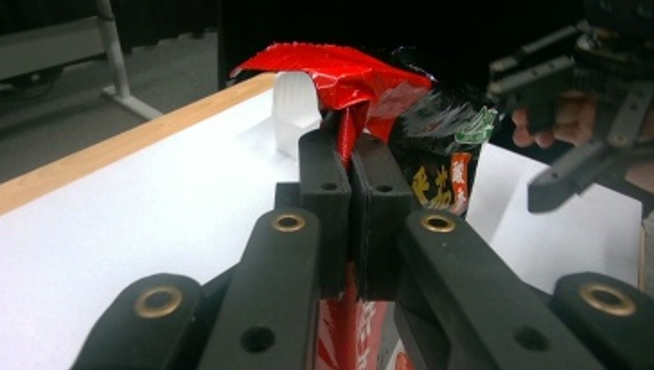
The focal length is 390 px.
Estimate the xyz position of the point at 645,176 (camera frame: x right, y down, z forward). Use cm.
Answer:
(20.6, -0.5, 25.8)

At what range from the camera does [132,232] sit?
355 mm

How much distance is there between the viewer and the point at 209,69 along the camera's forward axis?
2262mm

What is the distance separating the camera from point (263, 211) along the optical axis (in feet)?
1.31

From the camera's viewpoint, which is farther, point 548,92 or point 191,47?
point 191,47

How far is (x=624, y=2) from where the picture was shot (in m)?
0.20

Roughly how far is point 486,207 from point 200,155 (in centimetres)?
33.5

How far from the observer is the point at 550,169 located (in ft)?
0.60

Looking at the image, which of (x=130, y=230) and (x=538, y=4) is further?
(x=538, y=4)

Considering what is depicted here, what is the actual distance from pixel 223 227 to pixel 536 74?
0.28 meters

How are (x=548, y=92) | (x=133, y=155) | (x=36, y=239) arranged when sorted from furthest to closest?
(x=133, y=155), (x=36, y=239), (x=548, y=92)

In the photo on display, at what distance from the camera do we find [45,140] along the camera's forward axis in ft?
4.99

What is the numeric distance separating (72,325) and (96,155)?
0.764ft

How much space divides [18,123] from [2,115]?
102 millimetres

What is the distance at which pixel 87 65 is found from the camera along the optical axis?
82.37 inches

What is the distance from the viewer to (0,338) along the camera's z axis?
265mm

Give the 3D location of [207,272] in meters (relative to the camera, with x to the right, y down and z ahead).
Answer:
(-0.102, 0.074, 0.331)
